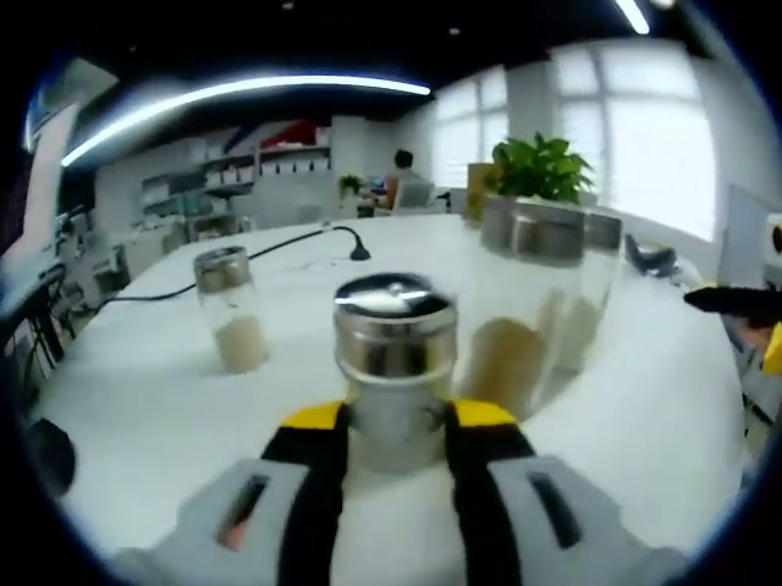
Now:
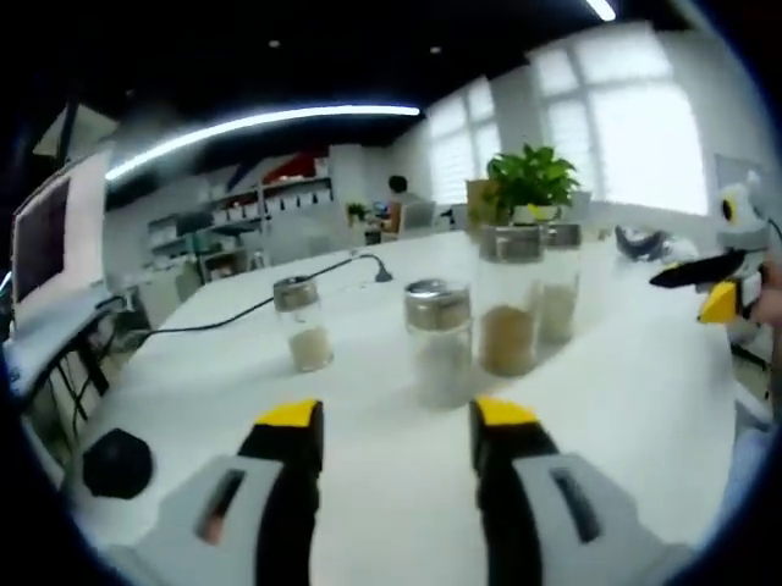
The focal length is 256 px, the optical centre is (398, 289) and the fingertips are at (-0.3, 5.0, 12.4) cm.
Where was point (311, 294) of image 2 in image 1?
[240, 273]
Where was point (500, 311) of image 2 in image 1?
[501, 326]
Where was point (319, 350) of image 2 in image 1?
[249, 347]
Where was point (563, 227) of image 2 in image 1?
[602, 220]
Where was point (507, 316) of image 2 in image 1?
[511, 333]
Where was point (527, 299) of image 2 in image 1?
[541, 312]
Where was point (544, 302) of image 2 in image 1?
[563, 317]
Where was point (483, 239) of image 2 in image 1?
[490, 220]
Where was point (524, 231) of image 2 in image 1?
[559, 211]
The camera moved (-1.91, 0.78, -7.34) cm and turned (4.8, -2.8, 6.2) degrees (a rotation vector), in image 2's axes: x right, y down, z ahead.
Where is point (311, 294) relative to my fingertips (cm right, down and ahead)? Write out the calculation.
Same point in image 1: (240, 273)
Lens distortion: too large to triangulate
Estimated depth ≈ 22.6 cm
Right of the camera ≈ -8.0 cm
Down from the camera ≈ 0.5 cm
From the fingertips = (right, down, depth) - fingertips = (-8.0, 0.5, 22.6) - (-0.3, 5.0, 12.4) = (-7.7, -4.5, 10.2) cm
Between the fingers? no
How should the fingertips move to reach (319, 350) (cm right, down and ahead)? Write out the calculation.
Same point in image 1: (249, 347)
Lens distortion: too large to triangulate
Estimated depth ≈ 23.7 cm
Right of the camera ≈ -7.7 cm
Down from the camera ≈ 6.0 cm
From the fingertips = (right, down, depth) - fingertips = (-7.7, 6.0, 23.7) - (-0.3, 5.0, 12.4) = (-7.4, 1.0, 11.3) cm
Between the fingers? no
